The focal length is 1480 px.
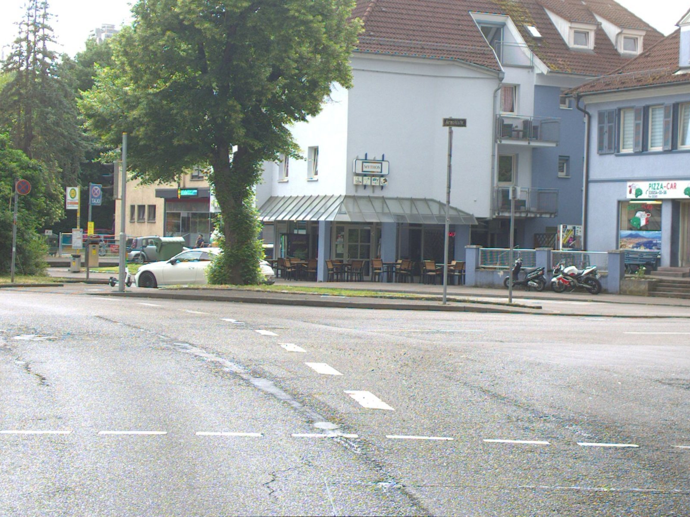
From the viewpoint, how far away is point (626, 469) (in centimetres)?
994

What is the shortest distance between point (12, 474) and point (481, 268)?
146ft

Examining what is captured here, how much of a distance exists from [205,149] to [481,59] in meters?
22.4

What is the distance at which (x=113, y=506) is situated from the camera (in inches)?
316

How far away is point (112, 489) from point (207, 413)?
3671mm

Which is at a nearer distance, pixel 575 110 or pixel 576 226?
pixel 576 226

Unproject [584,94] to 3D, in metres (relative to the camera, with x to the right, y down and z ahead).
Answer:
(8.91, -6.05, 55.05)

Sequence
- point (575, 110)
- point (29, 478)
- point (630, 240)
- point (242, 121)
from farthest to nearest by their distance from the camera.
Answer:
point (575, 110) > point (630, 240) > point (242, 121) > point (29, 478)

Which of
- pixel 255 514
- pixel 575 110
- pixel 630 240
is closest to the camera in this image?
pixel 255 514

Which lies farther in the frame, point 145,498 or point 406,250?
point 406,250

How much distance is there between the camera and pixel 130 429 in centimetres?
1112

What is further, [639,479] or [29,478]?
[639,479]

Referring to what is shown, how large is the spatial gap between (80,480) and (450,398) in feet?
18.9

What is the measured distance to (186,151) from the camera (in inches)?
1514

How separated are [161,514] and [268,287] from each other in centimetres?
2916

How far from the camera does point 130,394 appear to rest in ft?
44.5

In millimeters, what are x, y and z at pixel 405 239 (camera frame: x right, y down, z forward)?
(2355, -741, 57866)

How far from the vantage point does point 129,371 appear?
15761 millimetres

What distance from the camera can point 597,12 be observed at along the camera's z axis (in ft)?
214

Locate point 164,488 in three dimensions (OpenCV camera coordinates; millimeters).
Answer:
(-1051, 1333, 8608)

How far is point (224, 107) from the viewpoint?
37.5m

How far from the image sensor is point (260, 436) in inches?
426

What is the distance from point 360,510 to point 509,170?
51526 mm
